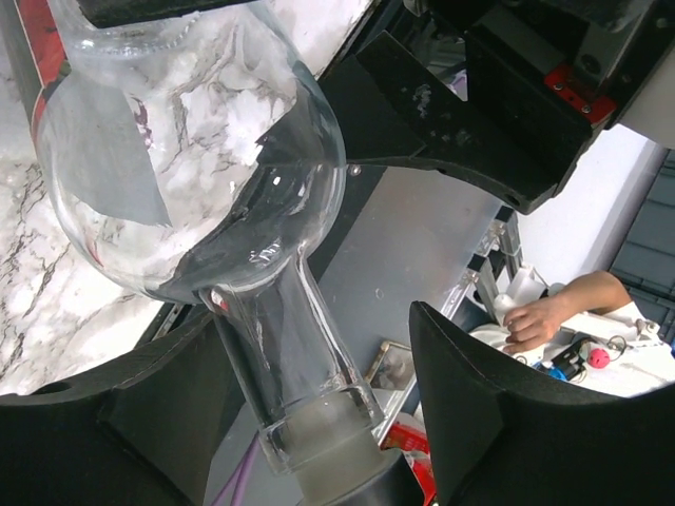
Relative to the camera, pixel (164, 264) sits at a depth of 11 centimetres.
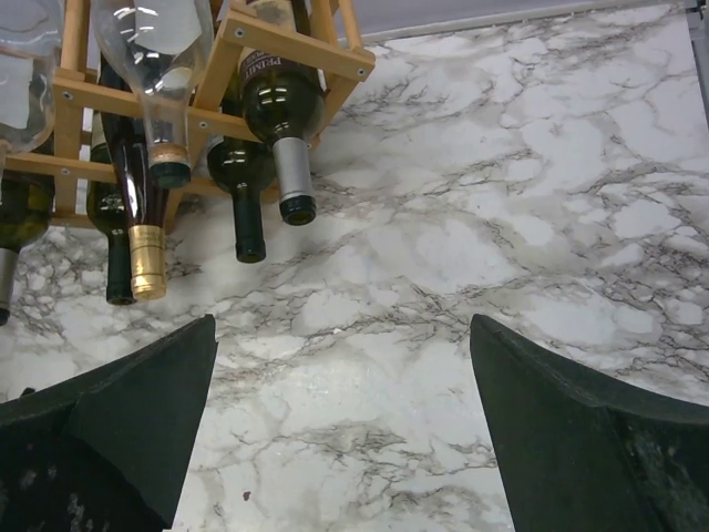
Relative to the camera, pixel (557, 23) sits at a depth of 52 centimetres.
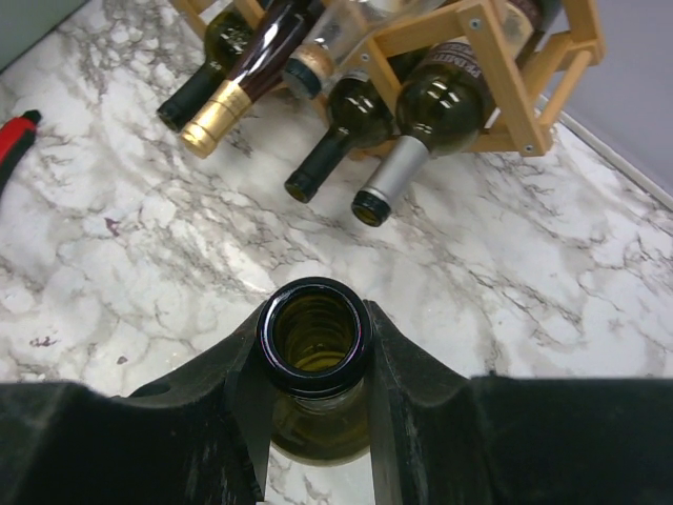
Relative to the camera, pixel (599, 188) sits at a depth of 49 centimetres.
